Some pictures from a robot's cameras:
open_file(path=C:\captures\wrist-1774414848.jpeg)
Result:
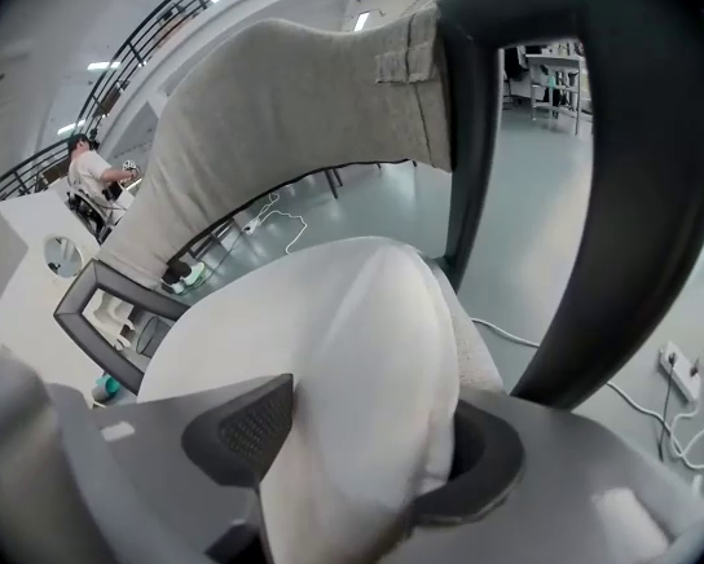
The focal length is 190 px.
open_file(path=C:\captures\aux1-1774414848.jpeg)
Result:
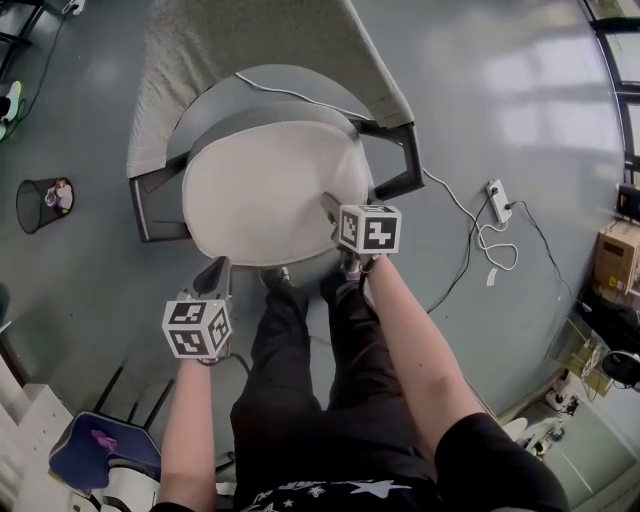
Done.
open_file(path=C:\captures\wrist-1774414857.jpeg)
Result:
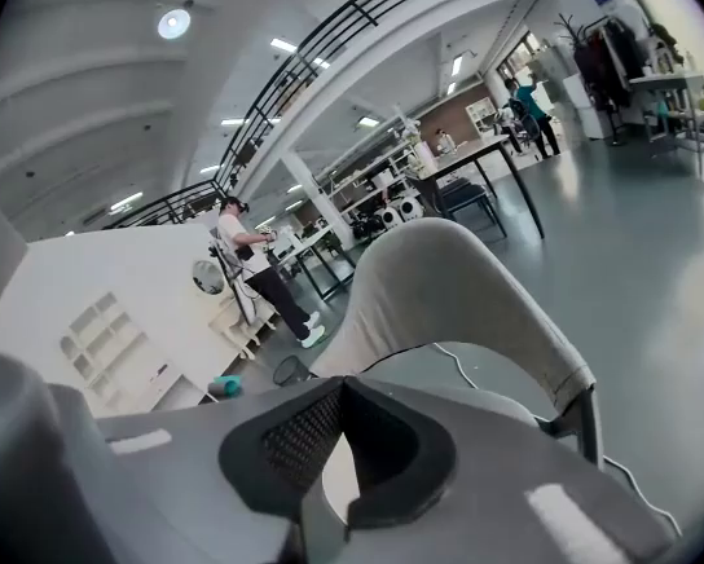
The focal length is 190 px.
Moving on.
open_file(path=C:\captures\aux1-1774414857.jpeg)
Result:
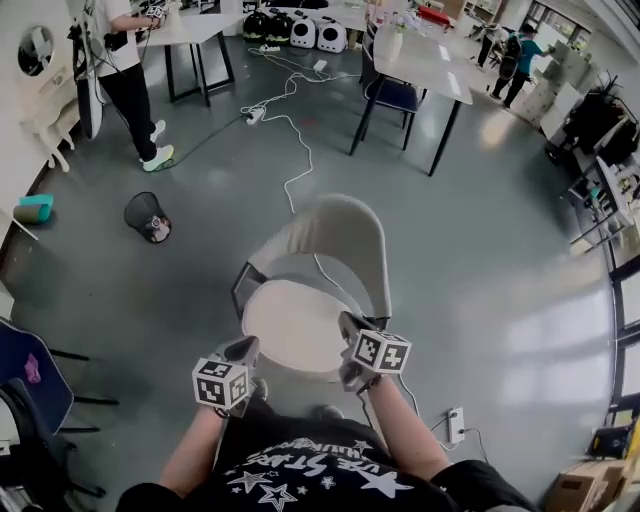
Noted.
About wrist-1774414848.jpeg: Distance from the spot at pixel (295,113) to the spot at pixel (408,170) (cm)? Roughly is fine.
about 135 cm
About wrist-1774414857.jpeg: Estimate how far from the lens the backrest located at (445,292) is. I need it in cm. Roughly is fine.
about 33 cm
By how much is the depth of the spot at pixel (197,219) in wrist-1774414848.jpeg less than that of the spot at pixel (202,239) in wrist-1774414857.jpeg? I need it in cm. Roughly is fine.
235 cm
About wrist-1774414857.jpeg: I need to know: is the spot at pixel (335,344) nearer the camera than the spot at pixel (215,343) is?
yes
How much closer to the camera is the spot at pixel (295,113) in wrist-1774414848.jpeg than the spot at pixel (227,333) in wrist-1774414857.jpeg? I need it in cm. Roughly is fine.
202 cm
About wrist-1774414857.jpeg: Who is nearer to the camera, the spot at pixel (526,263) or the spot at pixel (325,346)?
the spot at pixel (526,263)
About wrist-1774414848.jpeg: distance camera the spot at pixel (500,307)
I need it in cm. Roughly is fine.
about 50 cm
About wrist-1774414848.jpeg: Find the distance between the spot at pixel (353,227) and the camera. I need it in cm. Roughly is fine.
about 105 cm
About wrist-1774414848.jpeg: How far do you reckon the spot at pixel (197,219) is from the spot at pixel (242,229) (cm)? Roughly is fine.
about 173 cm
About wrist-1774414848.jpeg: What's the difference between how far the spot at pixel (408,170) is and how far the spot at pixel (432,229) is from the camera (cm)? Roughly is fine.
about 45 cm
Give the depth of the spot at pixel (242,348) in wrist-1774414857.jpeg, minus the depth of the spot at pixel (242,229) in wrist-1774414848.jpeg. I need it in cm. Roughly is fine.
58 cm
